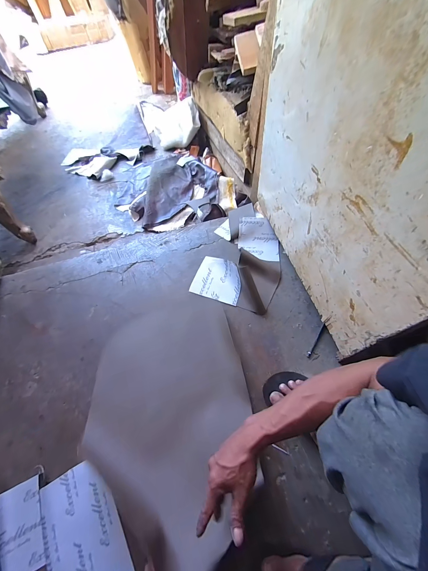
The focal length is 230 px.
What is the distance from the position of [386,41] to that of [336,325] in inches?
19.04

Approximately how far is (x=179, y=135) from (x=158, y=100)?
25.94 inches

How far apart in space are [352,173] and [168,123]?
1.203 metres

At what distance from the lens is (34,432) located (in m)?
0.566

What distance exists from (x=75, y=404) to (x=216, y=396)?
0.370 meters

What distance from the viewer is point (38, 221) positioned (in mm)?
1075

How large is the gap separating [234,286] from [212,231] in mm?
238

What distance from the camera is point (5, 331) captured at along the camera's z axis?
0.684 metres

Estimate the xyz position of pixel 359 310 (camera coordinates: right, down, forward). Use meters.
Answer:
(0.291, 0.051, 0.453)

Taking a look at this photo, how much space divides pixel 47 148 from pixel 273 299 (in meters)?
1.662

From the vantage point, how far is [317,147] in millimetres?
437

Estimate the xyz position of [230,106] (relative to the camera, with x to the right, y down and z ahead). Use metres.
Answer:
(0.063, -0.661, 0.837)

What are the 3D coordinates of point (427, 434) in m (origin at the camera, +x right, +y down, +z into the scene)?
(0.158, 0.110, 0.167)

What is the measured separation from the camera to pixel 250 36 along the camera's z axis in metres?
0.707

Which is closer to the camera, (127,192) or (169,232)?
(169,232)

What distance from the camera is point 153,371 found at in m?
0.611

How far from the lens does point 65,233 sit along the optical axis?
1044mm

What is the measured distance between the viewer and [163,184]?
107.2 cm

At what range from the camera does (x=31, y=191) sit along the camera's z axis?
117.6 cm

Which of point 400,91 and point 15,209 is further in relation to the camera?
point 15,209

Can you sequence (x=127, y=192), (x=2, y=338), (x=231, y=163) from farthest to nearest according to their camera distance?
(x=127, y=192) → (x=231, y=163) → (x=2, y=338)

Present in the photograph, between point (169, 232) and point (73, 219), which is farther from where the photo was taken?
point (73, 219)

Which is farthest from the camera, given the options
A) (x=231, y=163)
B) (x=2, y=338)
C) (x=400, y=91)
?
(x=231, y=163)
